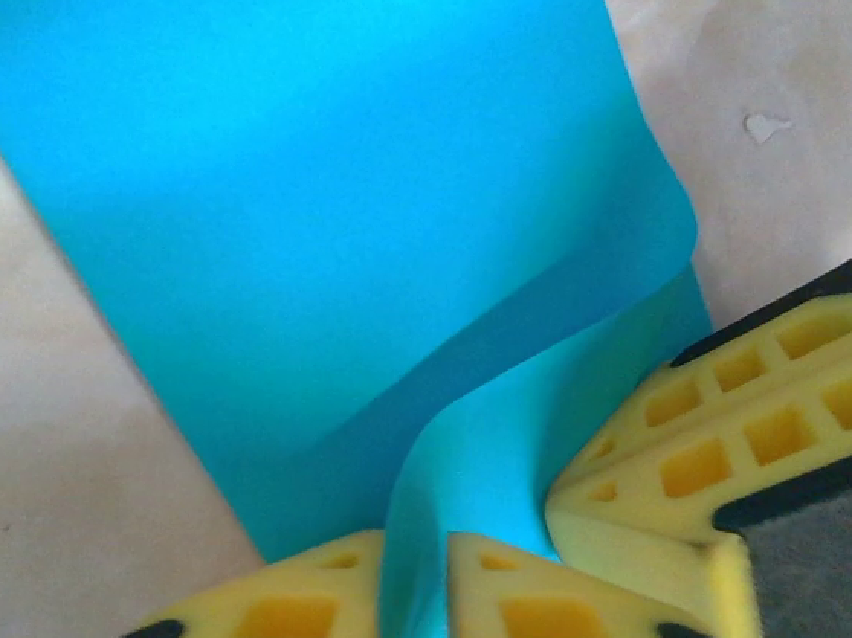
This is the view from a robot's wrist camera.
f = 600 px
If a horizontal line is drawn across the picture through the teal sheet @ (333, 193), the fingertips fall below it.
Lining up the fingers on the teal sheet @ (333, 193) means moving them 1.3 cm to the left and 5.3 cm up.
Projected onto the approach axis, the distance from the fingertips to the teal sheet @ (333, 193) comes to 1.9 cm.
